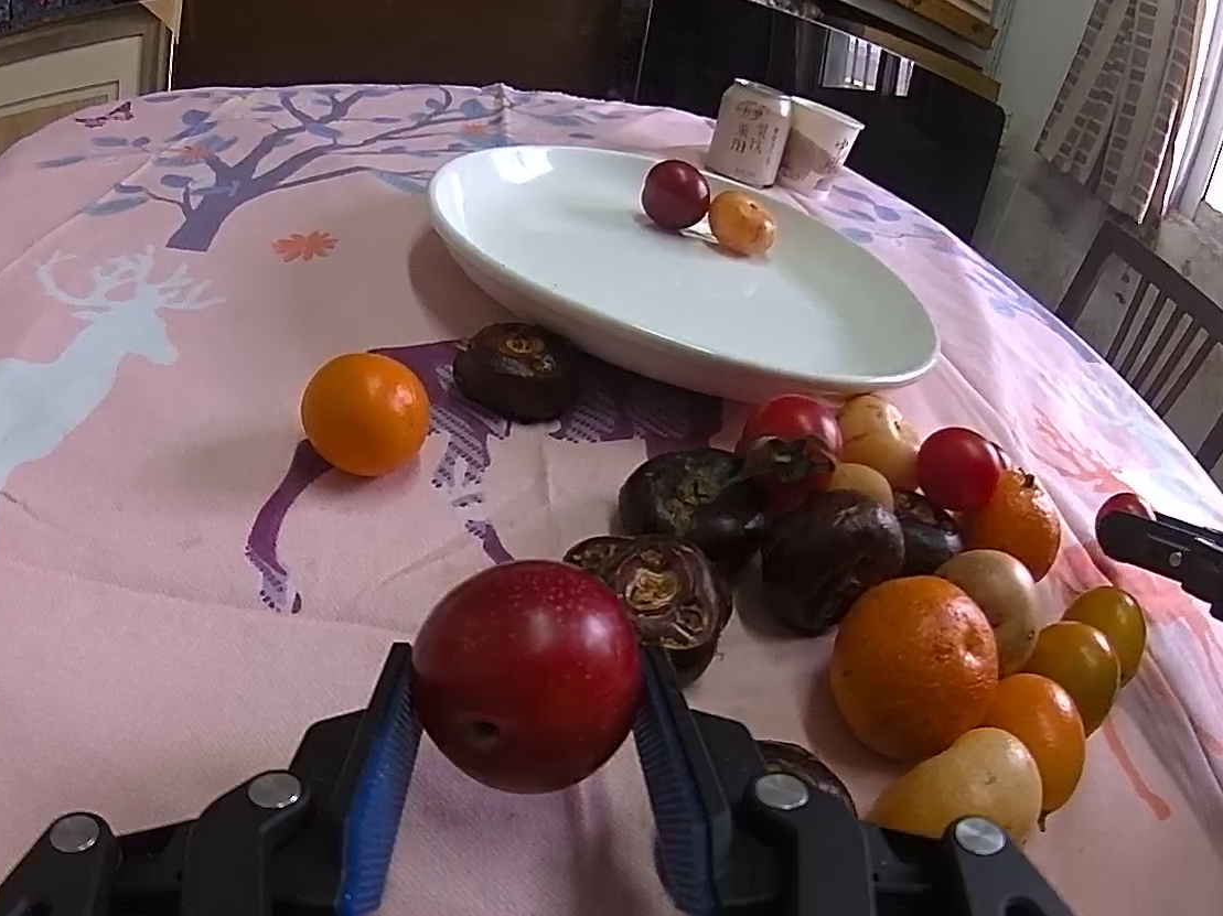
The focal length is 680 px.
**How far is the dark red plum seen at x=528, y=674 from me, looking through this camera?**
about 0.098 meters

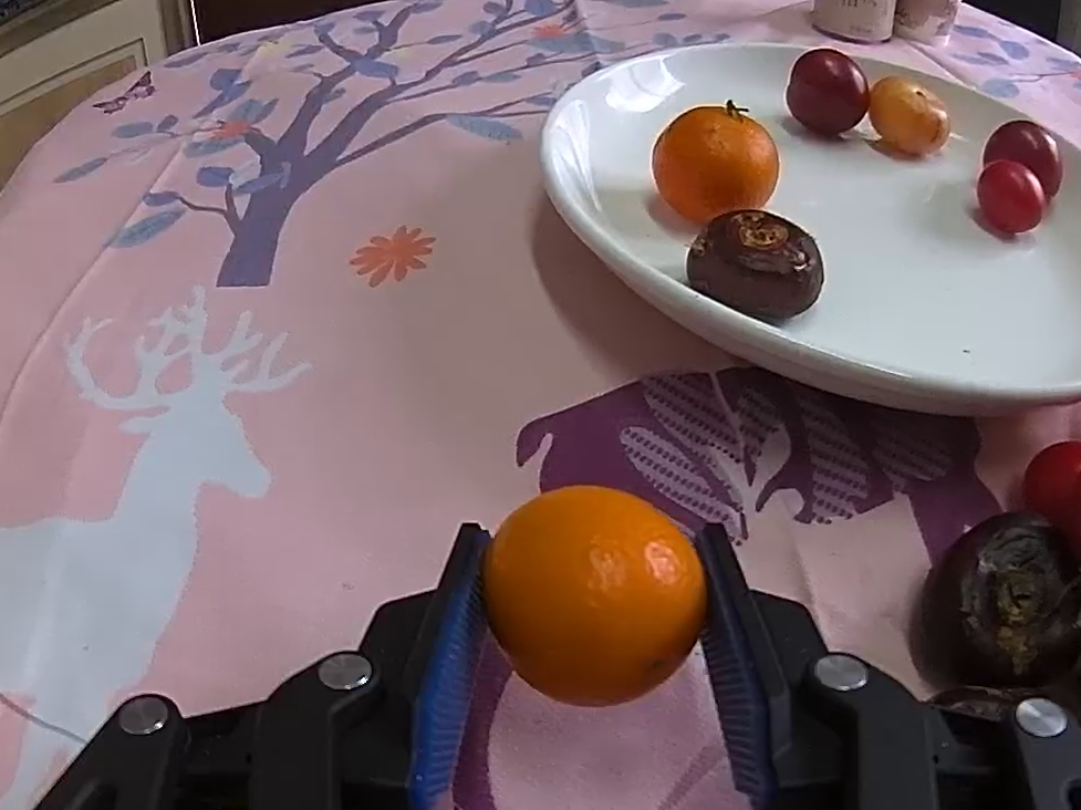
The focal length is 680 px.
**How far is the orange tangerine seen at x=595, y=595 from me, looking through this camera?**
about 0.096 meters

